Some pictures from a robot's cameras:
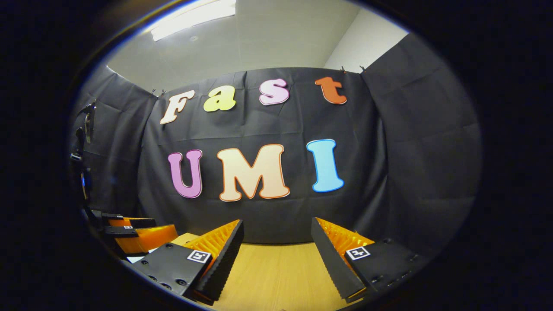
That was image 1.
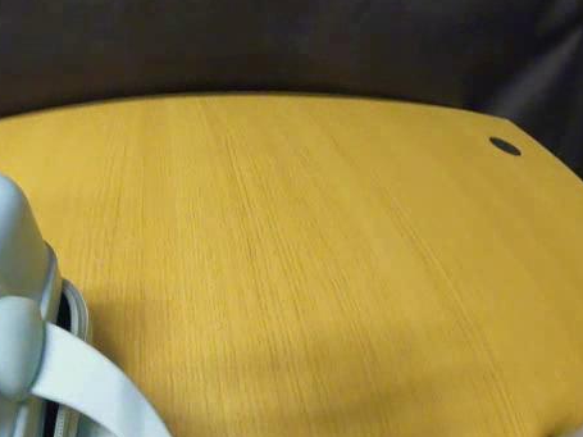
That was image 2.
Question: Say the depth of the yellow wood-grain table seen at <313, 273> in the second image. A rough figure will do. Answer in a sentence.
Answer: The yellow wood-grain table seen at <313, 273> in the second image appears at a camera distance of 26 centimeters.

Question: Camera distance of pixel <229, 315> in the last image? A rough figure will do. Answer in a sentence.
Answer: Pixel <229, 315> in the last image has a depth from the camera of 22 centimeters.

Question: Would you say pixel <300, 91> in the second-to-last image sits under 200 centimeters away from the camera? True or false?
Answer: True

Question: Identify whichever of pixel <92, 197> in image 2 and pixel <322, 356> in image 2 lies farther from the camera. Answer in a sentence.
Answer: Of pixel <92, 197> in image 2 and pixel <322, 356> in image 2, the one sitting further away is pixel <92, 197> in image 2.

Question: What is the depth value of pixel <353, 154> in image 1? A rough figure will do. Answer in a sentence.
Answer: Looking through the camera, pixel <353, 154> in image 1 is about 70 centimeters away.

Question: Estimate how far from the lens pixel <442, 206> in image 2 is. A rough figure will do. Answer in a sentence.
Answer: Relative to the camera, pixel <442, 206> in image 2 sits at a depth of 36 centimeters.

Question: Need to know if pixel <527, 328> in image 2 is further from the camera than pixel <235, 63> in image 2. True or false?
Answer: False

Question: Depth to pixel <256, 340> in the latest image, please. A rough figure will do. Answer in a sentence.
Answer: The camera sees pixel <256, 340> in the latest image at a depth of 21 centimeters.

